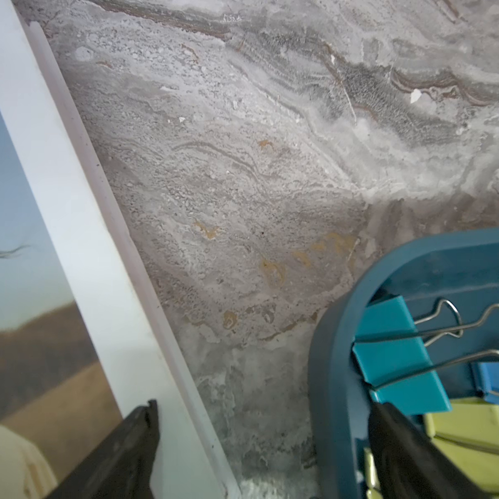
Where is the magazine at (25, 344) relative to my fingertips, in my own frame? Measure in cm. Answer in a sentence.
Go 8.0 cm left, 2.0 cm up and 0.7 cm forward.
